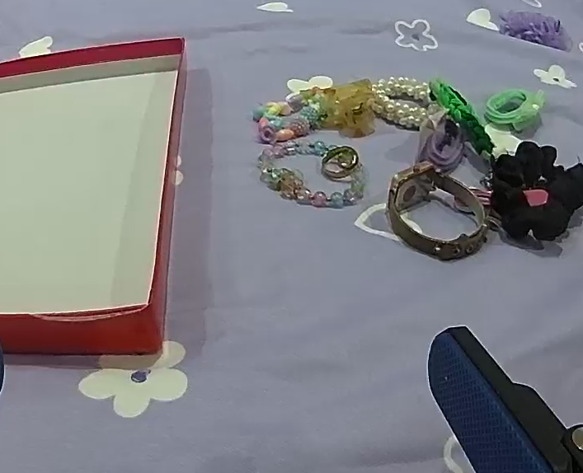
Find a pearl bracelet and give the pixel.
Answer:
[401,104]

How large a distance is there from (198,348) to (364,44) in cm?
33.5

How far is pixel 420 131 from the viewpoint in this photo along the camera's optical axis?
0.320 metres

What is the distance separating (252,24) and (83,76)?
6.44 inches

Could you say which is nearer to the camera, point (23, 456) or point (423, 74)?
point (23, 456)

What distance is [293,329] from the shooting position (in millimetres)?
209

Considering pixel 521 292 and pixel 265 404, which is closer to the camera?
pixel 265 404

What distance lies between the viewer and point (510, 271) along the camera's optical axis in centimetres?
24.0

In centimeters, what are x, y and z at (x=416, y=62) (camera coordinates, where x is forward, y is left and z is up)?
(41.7, -11.2, 14.8)

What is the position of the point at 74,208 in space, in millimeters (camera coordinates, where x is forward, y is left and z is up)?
(272, 123, 14)

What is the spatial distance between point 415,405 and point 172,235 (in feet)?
0.483

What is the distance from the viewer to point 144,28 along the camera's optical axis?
44.3 cm

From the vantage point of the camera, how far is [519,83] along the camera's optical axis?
1.332 ft

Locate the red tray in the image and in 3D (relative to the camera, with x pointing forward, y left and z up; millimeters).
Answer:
(148, 333), at (190, 54, -38)

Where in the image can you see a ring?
(340, 161)

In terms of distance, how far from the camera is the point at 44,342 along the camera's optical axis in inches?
7.23

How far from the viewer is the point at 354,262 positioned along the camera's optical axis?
24.6 cm

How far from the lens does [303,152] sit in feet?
1.049

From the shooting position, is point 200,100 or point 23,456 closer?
point 23,456

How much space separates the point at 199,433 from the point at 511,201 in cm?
19.7
